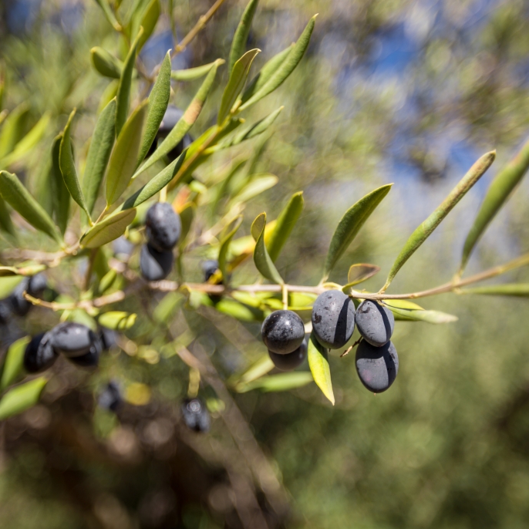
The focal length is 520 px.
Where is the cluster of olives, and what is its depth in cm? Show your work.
Location: (336, 336)
Endpoints: (261, 325), (395, 347)
Span in the image = sqrt((395 - 261)**2 + (347 - 325)**2) = 136 px
Real span ~ 4.7 cm
Distance = focal length * real span / span in the image = 520 * 4.7 / 136 = 18.0 cm
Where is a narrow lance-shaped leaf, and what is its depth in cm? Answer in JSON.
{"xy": [507, 184], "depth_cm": 16.1}
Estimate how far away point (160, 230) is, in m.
0.224
